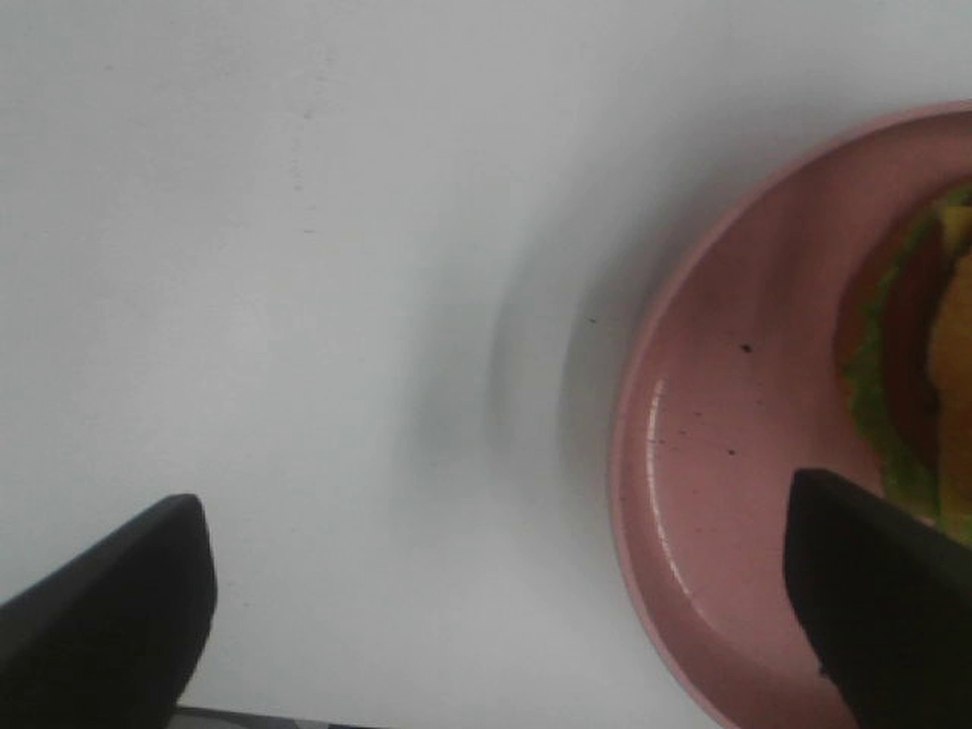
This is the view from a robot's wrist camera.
Input: How far is the pink plate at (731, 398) displaced sideways from the gripper fingers? (Unit: inches) Roughly is fine. Leave out the unit. Count right as positive.
Output: 3
Input: How far ahead of your fingertips is the pink plate, counting only the way the gripper faces? (Unit: inches) Roughly is fine. Leave out the unit.
Output: 4
